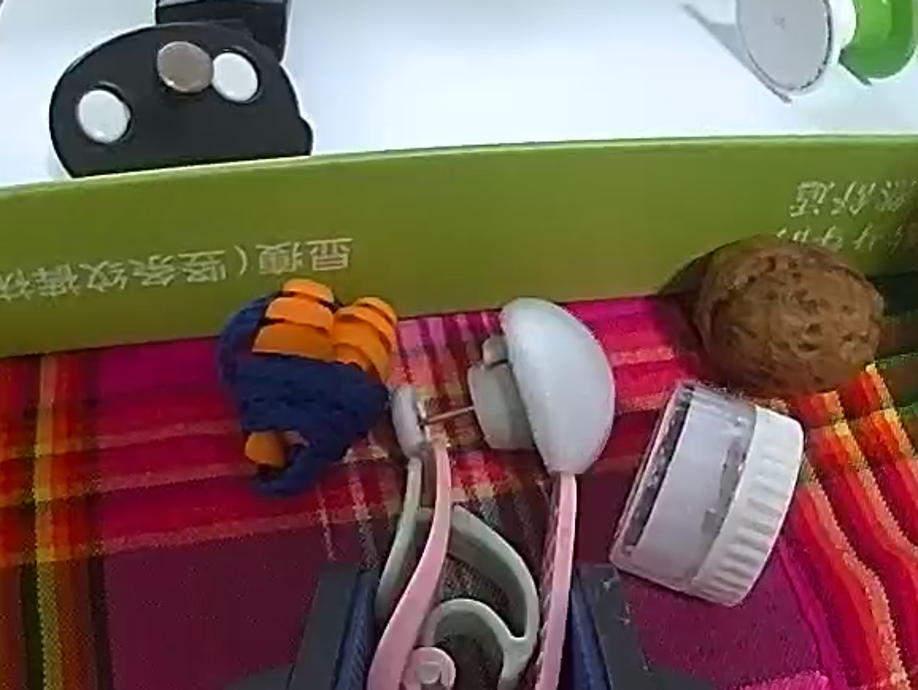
Would swinging the camera right bring the blue-orange toy closer to the middle of the image?
Answer: no
Which side should I shove the blue-orange toy from, left or right, so it slides out of the frame across the more distant side edge?
Answer: left
